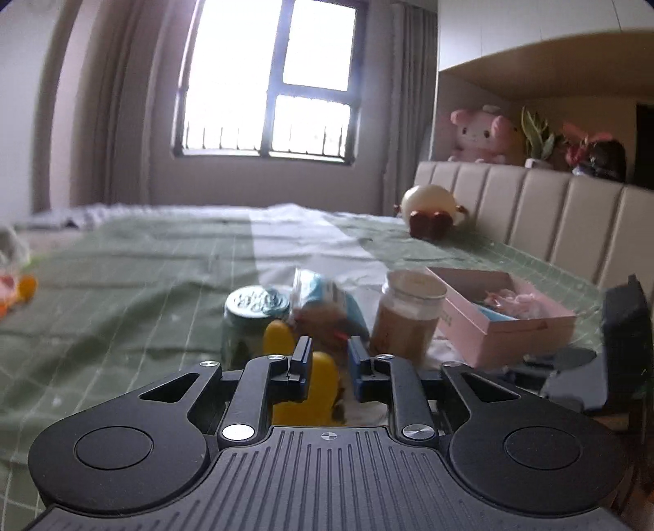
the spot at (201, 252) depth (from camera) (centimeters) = 67.4
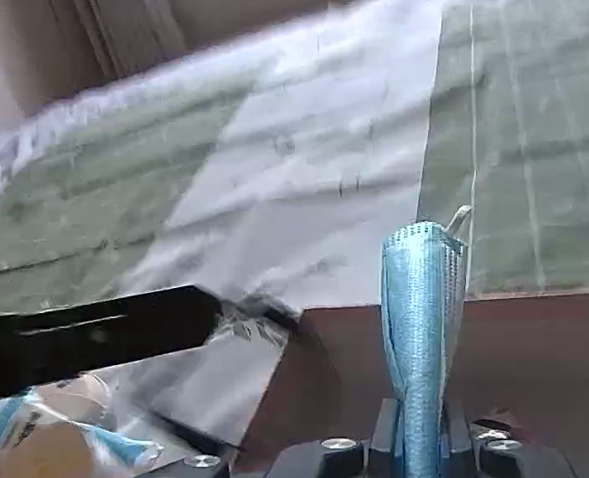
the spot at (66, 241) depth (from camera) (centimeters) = 78.4
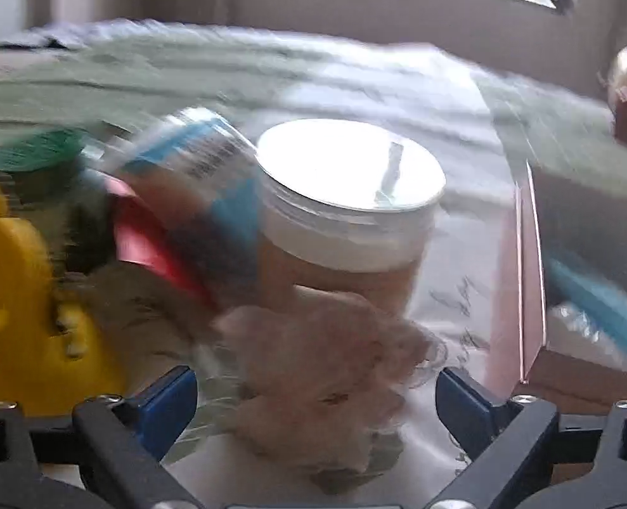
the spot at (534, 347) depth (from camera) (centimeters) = 15.4
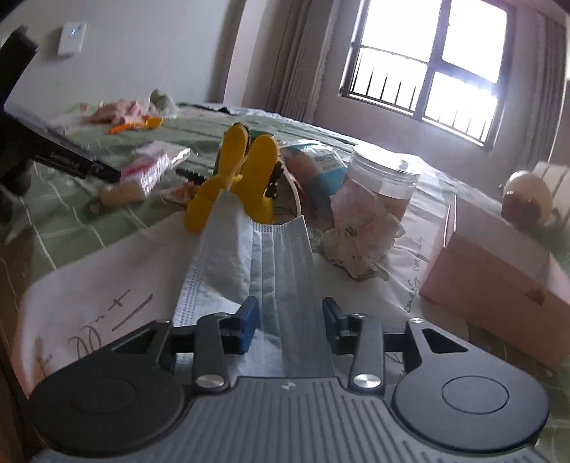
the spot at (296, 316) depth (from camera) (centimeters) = 16.0
